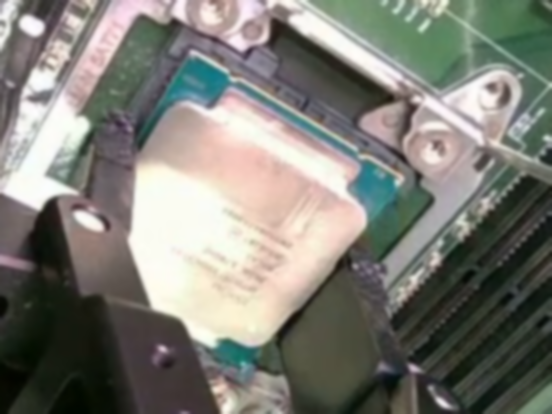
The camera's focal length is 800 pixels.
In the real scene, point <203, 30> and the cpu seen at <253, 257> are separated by 4.1 cm, point to point.
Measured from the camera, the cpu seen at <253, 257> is 14.8 cm away.
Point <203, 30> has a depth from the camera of 13.4 cm.
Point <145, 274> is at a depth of 14.8 cm.
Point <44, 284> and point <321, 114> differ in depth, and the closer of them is point <44, 284>.
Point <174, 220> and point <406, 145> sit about 4.3 cm from each other.
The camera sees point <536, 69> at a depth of 14.8 cm.
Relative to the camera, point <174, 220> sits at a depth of 14.4 cm.
